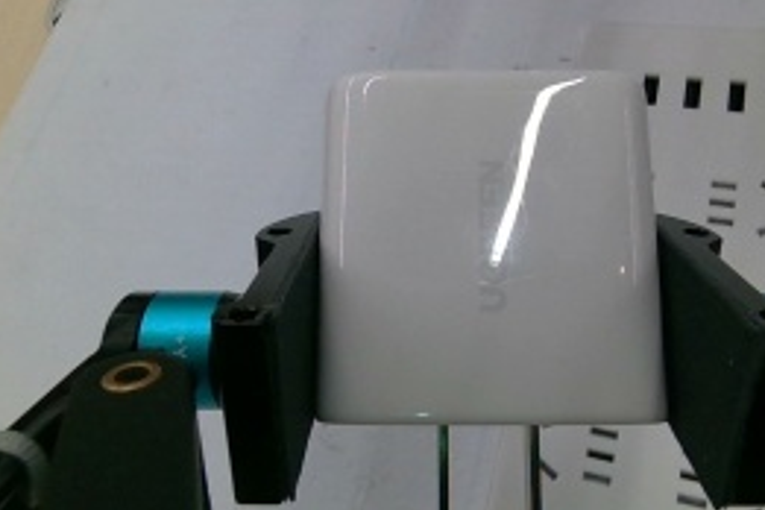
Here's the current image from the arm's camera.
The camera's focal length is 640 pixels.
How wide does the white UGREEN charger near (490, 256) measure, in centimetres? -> Approx. 5.0 centimetres
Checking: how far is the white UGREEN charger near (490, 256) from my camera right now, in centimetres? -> Approx. 9.5 centimetres
